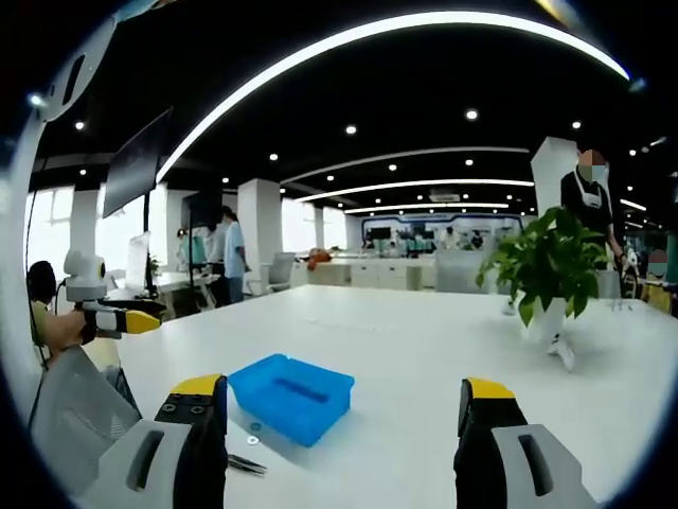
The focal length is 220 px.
> does the surface at x=340, y=413 sit further than 2 ft away from the lens
Answer yes or no.
no
> How far are the surface at x=259, y=203 and the surface at x=311, y=156 from each other? Give it in feet. Just the number.
4.2
> Check whether the distance from the camera to the surface at x=319, y=164 exceeds 5 ft. Answer yes or no.
yes
> The surface at x=222, y=271 — depth? Give it in feet. Just the number.
7.3
> the depth at the surface at x=459, y=322? Give it in feet. Just the number.
2.0
> Is the surface at x=259, y=203 more than 30 ft from where the picture was taken? Answer yes or no.
no
